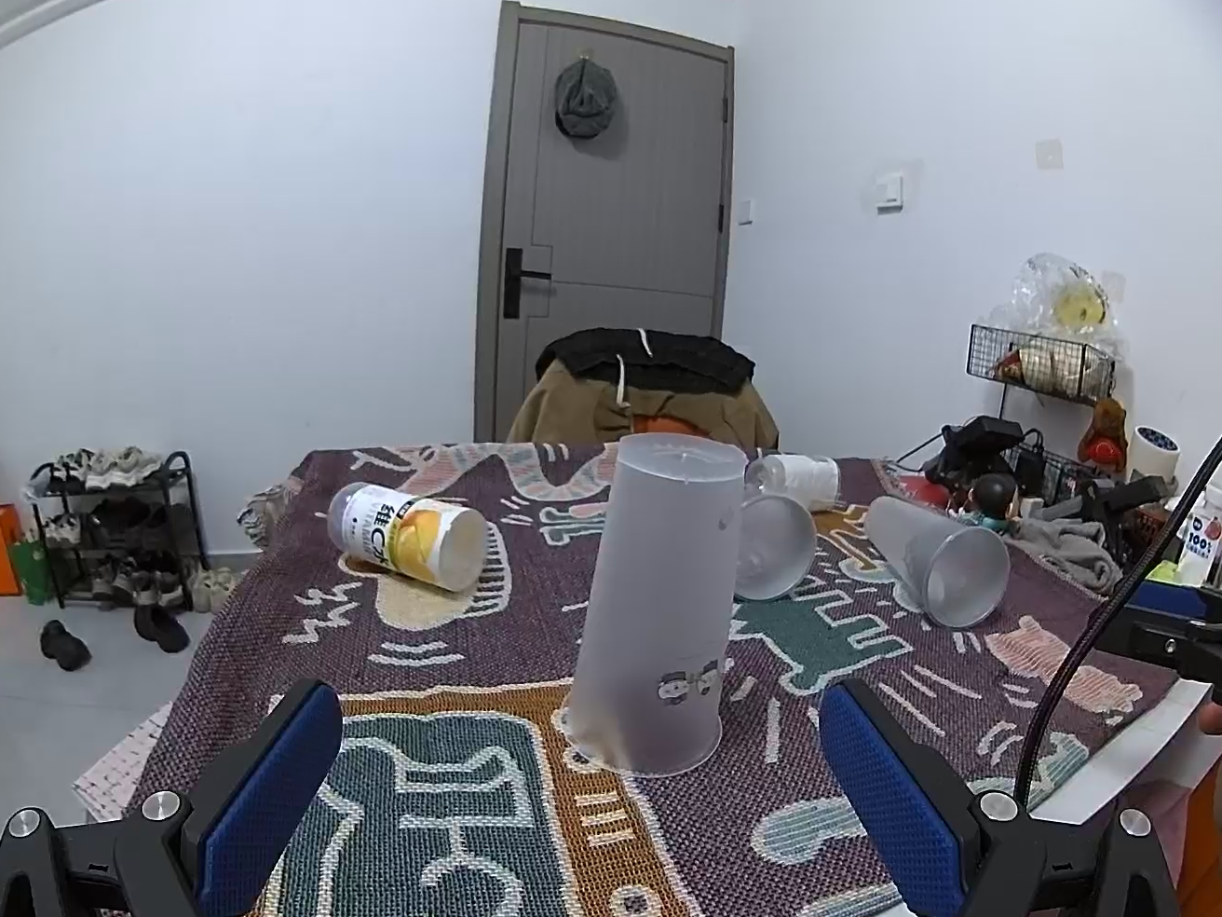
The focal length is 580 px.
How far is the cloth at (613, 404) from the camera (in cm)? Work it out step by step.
Physical size ≈ 55.8 cm
Opposite edges: (526, 401), (768, 410)
Size in pixels = sqrt((768 - 526)^2 + (410 - 401)^2) = 242 px
Distance = focal length * physical size / size in pixels = 580 * 55.8 / 242 = 133.7 cm
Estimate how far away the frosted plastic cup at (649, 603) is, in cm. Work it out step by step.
Physical size ≈ 6.5 cm
Opposite edges: (589, 598), (731, 611)
Size in pixels = sqrt((731 - 589)^2 + (611 - 598)^2) = 143 px
Distance = focal length * physical size / size in pixels = 580 * 6.5 / 143 = 26.4 cm
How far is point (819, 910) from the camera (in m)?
0.18
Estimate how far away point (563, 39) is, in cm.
147.7
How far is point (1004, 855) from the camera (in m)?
0.05
